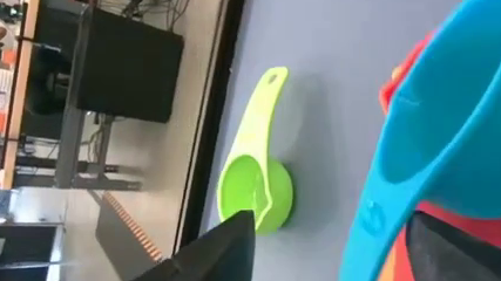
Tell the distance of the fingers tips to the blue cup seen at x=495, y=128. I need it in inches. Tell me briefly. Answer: Straight-line range from the fingertips to the blue cup seen at x=495, y=128: 2.0 in.
